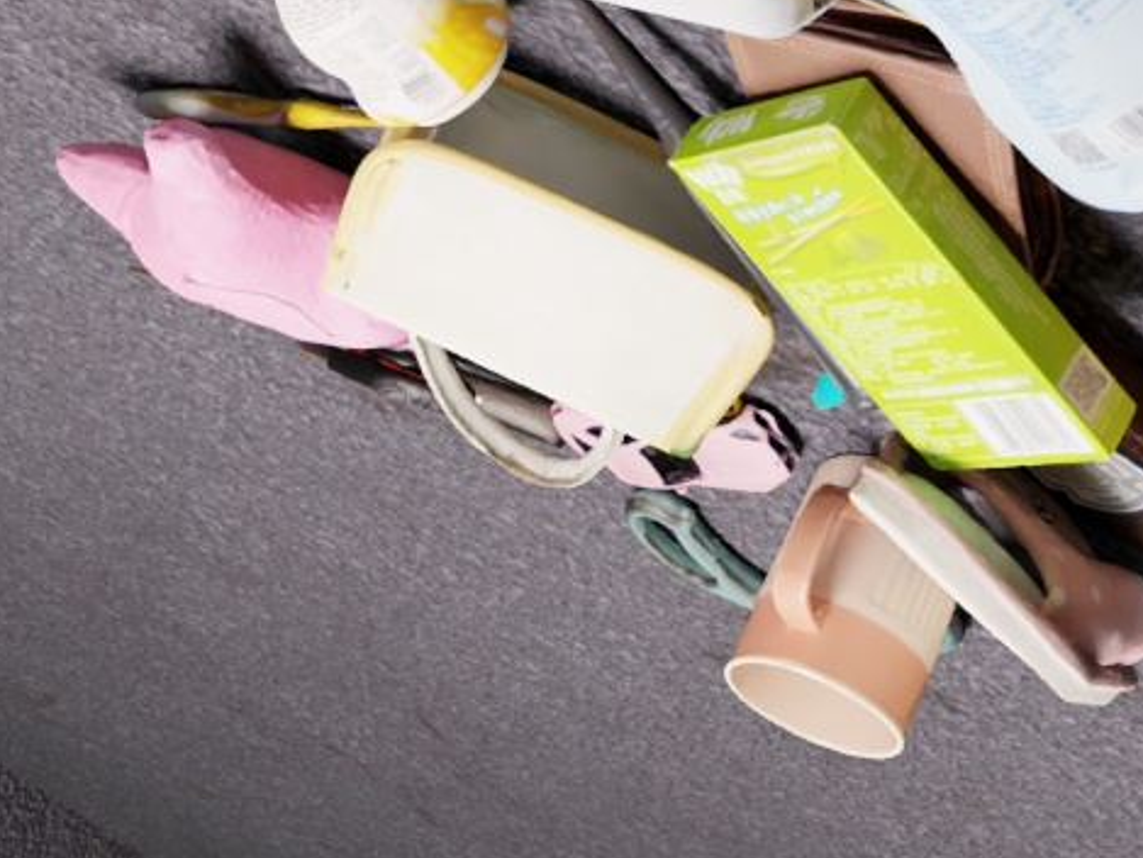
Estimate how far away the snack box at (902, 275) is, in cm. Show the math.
Edges: (752, 101), (1055, 466)
Actual span across the view ≈ 15.7 cm
Apparent span = sqrt((1055 - 752)^2 + (466 - 101)^2) = 474 px
Focal length ≈ 2240 px
Distance from the camera = focal length * actual span / apparent span = 2240 * 15.7 / 474 = 74.2 cm
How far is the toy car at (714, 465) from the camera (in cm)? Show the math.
Edges: (559, 440), (802, 440)
Actual span across the view ≈ 11.0 cm
Apparent span = 802 - 559 = 243 px
Distance from the camera = focal length * actual span / apparent span = 2240 * 11.0 / 243 = 101.4 cm
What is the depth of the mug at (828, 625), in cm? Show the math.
Edges: (883, 466), (767, 721)
Actual span across the view ≈ 12.1 cm
Apparent span = sqrt((883 - 767)^2 + (721 - 466)^2) = 280 px
Distance from the camera = focal length * actual span / apparent span = 2240 * 12.1 / 280 = 96.8 cm
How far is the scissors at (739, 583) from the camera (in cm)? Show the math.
Edges: (623, 502), (956, 646)
Actual span across the view ≈ 18.0 cm
Apparent span = sqrt((956 - 623)^2 + (646 - 502)^2) = 363 px
Distance from the camera = focal length * actual span / apparent span = 2240 * 18.0 / 363 = 111.1 cm
